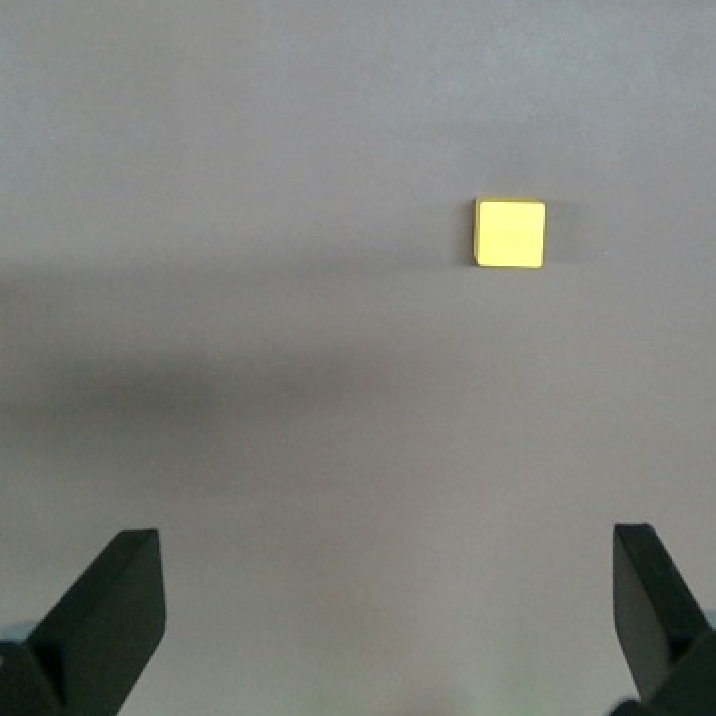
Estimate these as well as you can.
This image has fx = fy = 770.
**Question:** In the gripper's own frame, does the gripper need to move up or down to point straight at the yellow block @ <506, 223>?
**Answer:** In the gripper's frame, pointing straight at the yellow block @ <506, 223> requires the gripper to move up.

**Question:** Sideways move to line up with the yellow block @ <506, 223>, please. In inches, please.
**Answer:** Roughly 2.6 in to the right for the yellow block @ <506, 223>.

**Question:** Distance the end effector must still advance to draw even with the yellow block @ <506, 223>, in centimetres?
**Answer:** Roughly 43.2 cm.

